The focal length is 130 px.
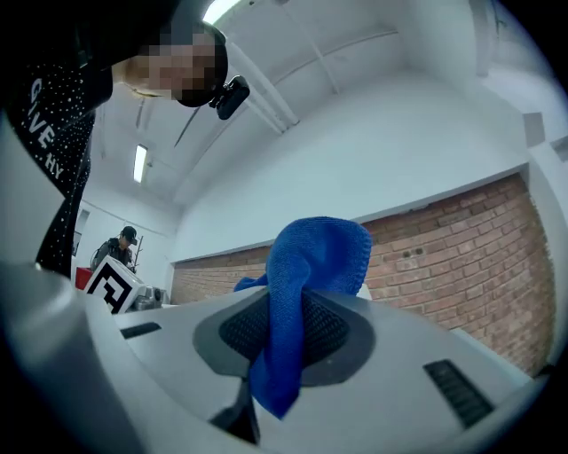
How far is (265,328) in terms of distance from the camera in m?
0.087

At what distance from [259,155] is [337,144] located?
1061 mm

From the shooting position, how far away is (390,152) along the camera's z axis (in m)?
0.653

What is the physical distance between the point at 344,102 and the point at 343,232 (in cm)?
170.6

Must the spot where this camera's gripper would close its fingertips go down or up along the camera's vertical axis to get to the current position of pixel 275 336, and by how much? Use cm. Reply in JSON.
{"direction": "down", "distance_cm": 3.5}

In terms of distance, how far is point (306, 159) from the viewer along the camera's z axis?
1.073 metres

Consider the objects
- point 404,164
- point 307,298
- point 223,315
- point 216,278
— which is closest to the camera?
point 223,315

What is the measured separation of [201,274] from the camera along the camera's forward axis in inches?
70.77

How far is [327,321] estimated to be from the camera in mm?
68

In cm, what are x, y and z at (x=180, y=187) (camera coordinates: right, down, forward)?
(-270.2, -89.7, 287.8)

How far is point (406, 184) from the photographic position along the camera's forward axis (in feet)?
1.810

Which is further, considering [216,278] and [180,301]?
[180,301]

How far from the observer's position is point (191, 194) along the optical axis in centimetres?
314.0

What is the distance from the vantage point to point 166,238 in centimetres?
309.4

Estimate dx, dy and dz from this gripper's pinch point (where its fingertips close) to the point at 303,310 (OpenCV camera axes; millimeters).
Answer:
(21, 17, -13)

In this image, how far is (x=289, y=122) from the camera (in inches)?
57.44

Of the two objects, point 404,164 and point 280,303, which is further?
point 404,164

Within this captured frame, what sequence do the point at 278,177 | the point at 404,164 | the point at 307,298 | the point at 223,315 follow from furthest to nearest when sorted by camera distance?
1. the point at 278,177
2. the point at 404,164
3. the point at 307,298
4. the point at 223,315

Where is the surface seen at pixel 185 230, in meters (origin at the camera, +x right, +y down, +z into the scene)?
(-2.230, 0.193, 2.595)

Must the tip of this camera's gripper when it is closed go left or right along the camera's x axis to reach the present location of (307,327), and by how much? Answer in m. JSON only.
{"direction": "right", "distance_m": 0.023}

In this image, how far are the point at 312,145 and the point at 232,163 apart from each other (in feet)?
5.407

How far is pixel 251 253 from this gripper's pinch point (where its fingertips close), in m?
1.220

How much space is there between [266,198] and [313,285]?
114.1cm

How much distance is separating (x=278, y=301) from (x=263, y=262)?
42.95 inches

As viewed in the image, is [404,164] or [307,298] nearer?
[307,298]

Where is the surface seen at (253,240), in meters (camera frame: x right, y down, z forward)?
(-0.270, 0.153, 1.094)

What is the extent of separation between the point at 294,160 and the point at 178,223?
13.497 ft
